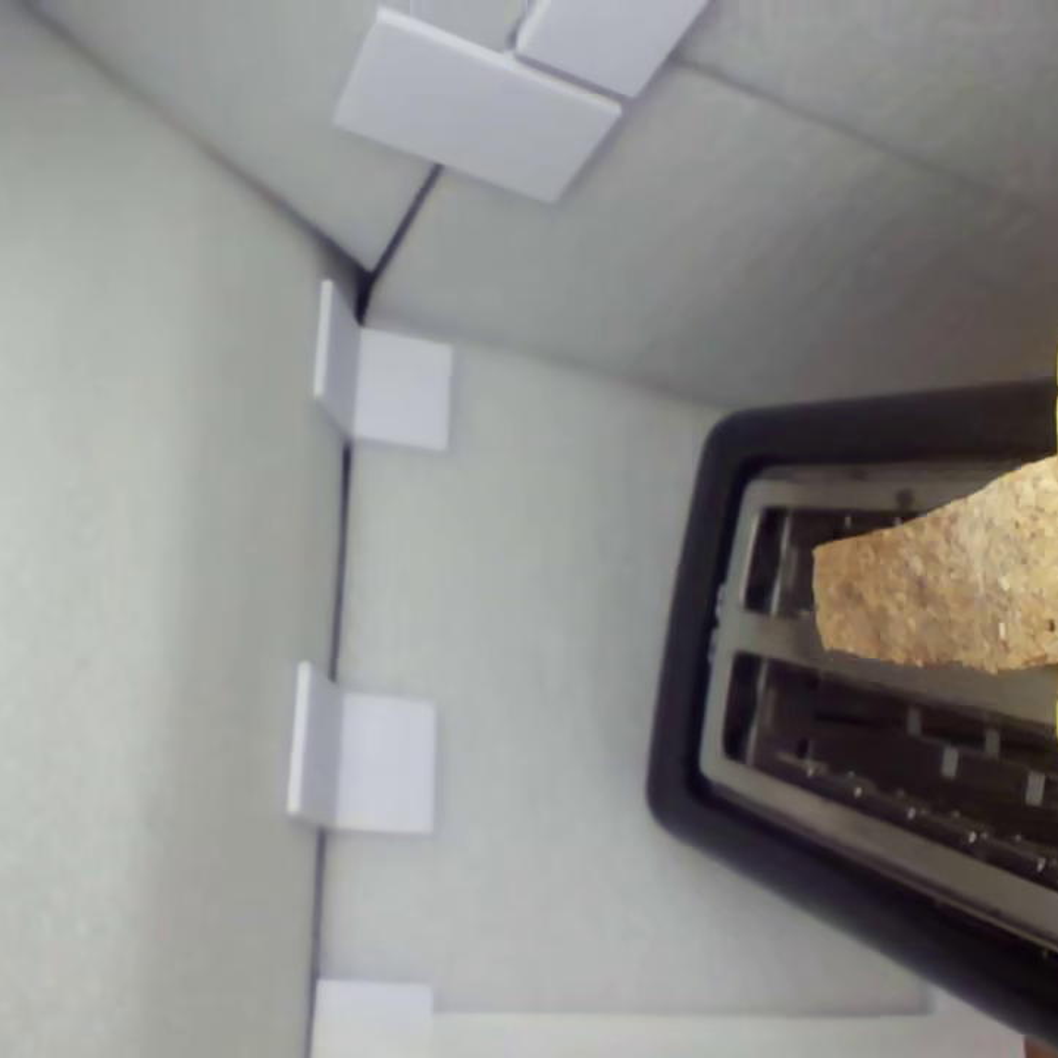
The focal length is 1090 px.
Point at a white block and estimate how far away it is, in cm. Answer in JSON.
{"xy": [441, 97], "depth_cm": 47.3}
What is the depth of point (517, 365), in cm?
67.3
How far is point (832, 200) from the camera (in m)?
0.530
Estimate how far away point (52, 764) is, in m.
0.400
